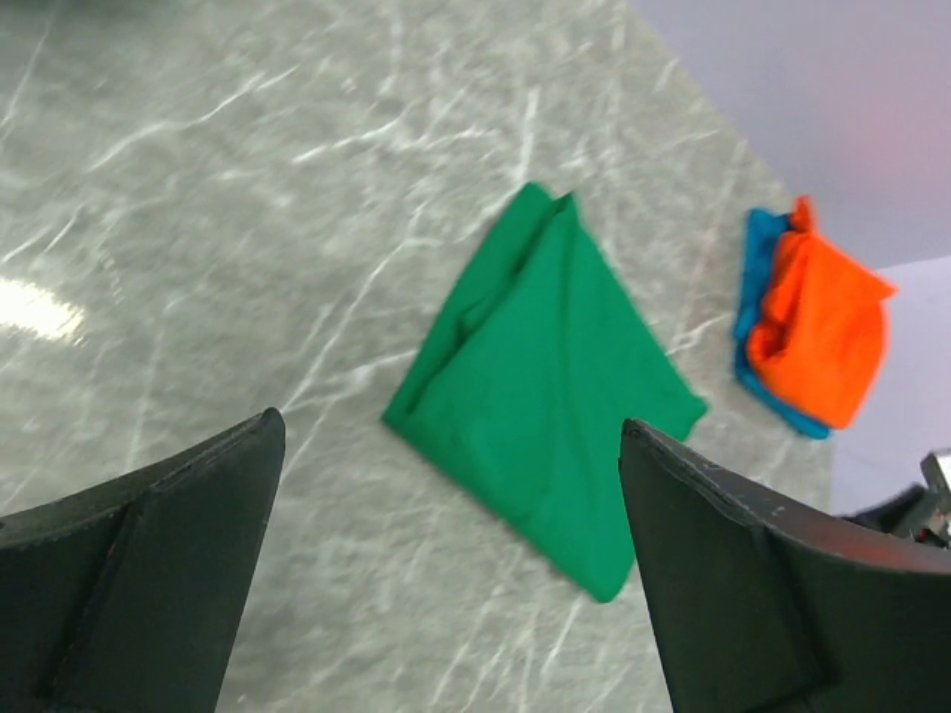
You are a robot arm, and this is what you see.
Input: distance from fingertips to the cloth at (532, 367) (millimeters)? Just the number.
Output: 237
